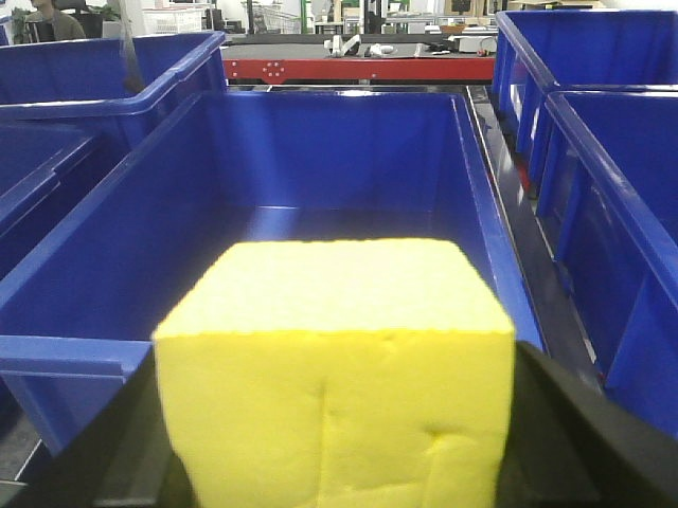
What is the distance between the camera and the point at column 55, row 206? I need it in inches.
20.5 in
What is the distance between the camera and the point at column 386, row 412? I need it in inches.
3.1 in
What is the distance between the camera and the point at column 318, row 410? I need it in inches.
3.1 in
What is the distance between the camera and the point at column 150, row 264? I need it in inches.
21.3 in
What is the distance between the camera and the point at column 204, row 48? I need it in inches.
30.6 in
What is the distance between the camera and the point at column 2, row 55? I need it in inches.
35.5 in
